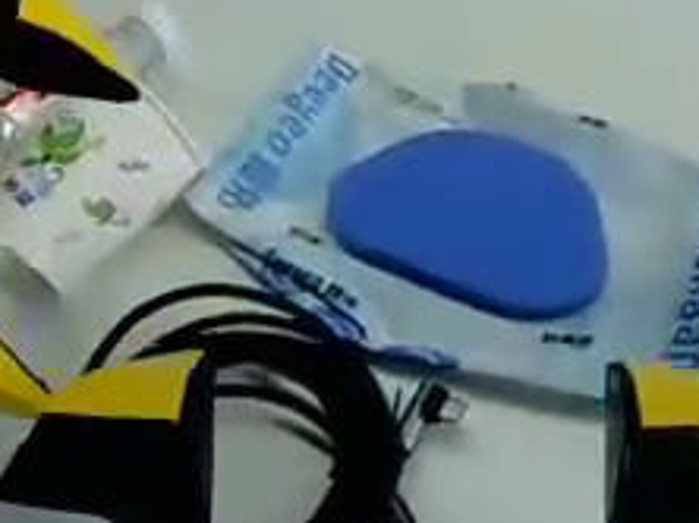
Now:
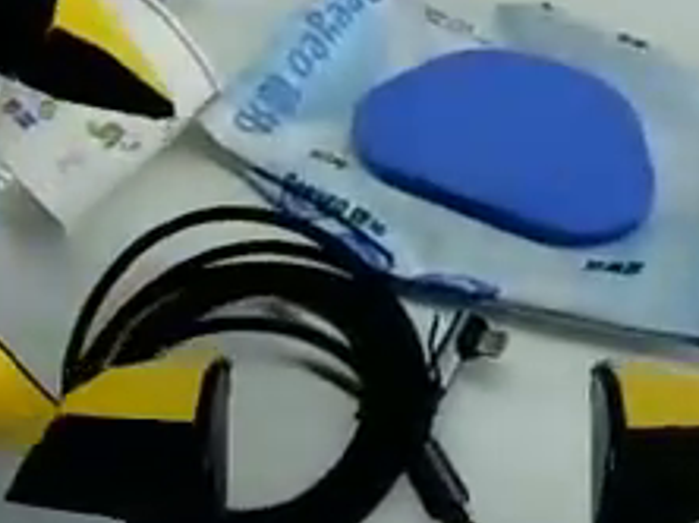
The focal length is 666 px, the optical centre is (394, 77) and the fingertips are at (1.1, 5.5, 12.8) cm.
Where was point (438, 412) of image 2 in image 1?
[403, 472]
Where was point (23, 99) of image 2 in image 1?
[20, 178]
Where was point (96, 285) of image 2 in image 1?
[92, 354]
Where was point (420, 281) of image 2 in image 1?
[388, 353]
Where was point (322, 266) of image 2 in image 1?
[299, 336]
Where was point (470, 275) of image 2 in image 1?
[434, 347]
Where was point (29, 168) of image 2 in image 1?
[27, 241]
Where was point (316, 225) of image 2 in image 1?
[293, 300]
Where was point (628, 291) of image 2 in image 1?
[579, 362]
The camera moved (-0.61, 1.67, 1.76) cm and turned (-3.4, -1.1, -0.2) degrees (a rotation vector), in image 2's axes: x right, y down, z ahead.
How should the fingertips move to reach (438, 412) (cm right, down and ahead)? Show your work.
Match in image 1: (403, 472)
Lens distortion: too large to triangulate
Depth by eye: about 16.5 cm
Right of the camera: about 1.2 cm
Down from the camera: about 9.2 cm
Offset = (right, down, depth) - fingertips = (1.2, 9.2, 16.5) - (1.1, 5.5, 12.8) = (0.1, 3.7, 3.7) cm
Between the fingers? no
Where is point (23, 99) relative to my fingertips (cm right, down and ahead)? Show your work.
Match in image 1: (20, 178)
Lens distortion: too large to triangulate
Depth by eye: about 20.9 cm
Right of the camera: about -13.1 cm
Down from the camera: about 0.8 cm
Offset = (right, down, depth) - fingertips = (-13.1, 0.8, 20.9) - (1.1, 5.5, 12.8) = (-14.2, -4.7, 8.1) cm
Between the fingers? no
